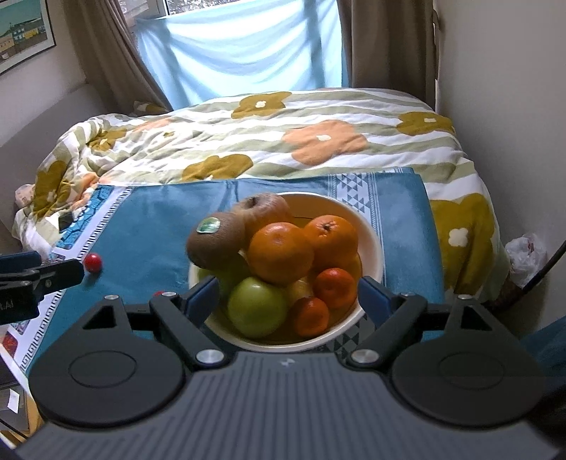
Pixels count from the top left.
Looking at point x=219, y=217 and point x=69, y=231, what sits nearer the lens is point x=219, y=217.
Between point x=417, y=247 and point x=374, y=77, the greater distance from the camera belongs to point x=374, y=77.
The real-world distance between point x=374, y=77 and point x=332, y=62 is approximately thirty centimetres.
As the crow flies, point x=219, y=217 to point x=69, y=231 is forty-four centimetres.
Of point x=409, y=246 and point x=67, y=172, the camera is closer to point x=409, y=246.
The depth of point x=332, y=62 is one hundred thirty-seven centimetres.
